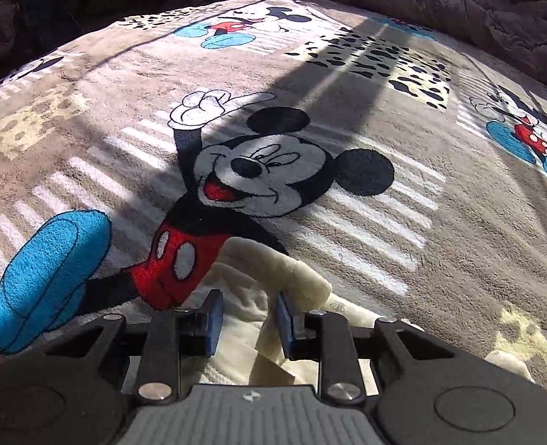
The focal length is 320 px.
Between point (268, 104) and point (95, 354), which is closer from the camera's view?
point (95, 354)

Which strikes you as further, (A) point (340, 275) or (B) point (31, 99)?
(B) point (31, 99)

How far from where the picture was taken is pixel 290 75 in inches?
16.18

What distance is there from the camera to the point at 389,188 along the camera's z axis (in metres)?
0.259

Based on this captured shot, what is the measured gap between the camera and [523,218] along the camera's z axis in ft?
0.836

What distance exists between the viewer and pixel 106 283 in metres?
0.183

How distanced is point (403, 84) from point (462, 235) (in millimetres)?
301

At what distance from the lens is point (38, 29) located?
708mm

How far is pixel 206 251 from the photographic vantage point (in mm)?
207

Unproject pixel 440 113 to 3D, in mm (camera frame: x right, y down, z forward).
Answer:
(229, -146, 379)

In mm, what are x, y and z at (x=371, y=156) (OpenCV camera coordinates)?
(92, -61, 287)

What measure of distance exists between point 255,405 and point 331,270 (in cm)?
15.6

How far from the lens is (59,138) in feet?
0.935

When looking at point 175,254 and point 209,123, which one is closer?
point 175,254

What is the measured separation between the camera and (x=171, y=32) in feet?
1.776

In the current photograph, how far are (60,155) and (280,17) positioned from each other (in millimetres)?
614

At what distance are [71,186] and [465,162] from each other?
0.392 meters
